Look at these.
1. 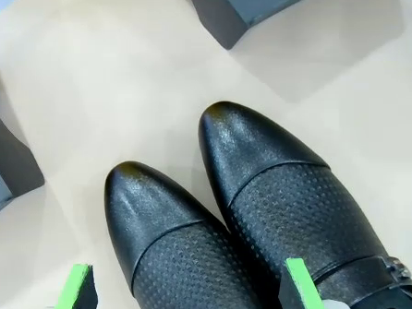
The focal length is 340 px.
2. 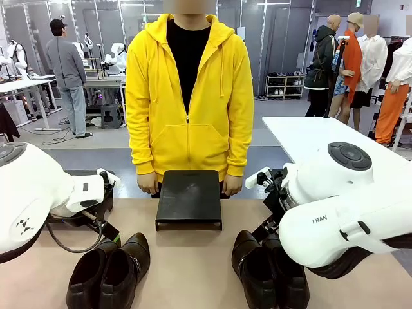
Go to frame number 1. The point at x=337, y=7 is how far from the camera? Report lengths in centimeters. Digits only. 28.1
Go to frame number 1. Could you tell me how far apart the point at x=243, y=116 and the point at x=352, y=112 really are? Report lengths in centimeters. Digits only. 10.1
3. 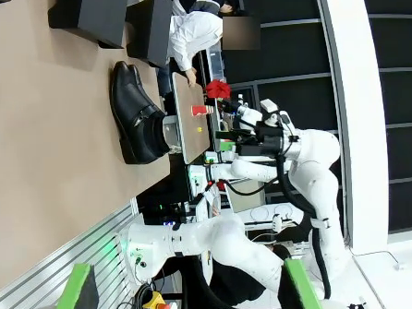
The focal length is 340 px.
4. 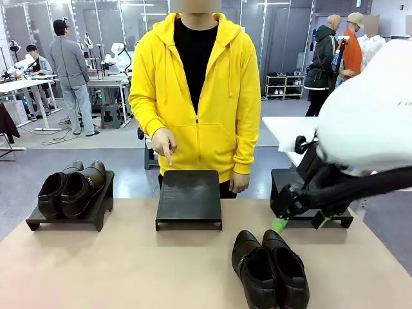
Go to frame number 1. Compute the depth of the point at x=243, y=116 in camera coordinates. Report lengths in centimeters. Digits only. 23.0
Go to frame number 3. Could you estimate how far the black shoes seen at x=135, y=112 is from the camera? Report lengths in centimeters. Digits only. 81.1
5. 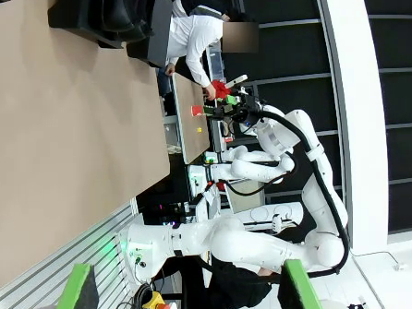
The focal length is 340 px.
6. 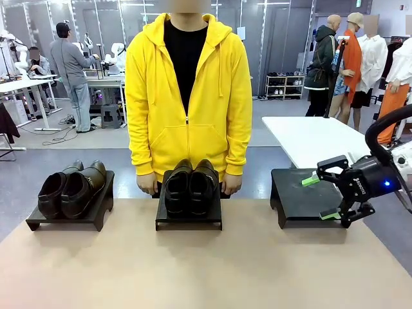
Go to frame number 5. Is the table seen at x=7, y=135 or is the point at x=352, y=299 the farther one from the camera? point at x=352, y=299
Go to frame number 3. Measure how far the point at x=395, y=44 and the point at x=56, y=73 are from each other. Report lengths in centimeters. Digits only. 426.0
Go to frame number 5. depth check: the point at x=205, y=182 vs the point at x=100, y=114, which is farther point at x=205, y=182
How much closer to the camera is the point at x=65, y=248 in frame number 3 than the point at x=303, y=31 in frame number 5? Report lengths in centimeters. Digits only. 334.8
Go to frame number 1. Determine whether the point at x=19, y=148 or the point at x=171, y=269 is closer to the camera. point at x=171, y=269
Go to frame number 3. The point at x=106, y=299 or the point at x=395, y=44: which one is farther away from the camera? point at x=395, y=44
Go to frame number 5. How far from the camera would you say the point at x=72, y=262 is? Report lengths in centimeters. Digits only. 75.7
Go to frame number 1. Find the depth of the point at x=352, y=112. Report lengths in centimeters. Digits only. 26.1
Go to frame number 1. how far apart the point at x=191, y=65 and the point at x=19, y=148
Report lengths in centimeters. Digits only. 16.4
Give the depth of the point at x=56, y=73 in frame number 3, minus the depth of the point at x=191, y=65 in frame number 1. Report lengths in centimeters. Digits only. 28.8
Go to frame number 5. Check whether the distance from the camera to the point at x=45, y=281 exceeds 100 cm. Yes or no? No.
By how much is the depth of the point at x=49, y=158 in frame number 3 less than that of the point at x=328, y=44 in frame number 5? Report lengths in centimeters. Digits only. 343.1
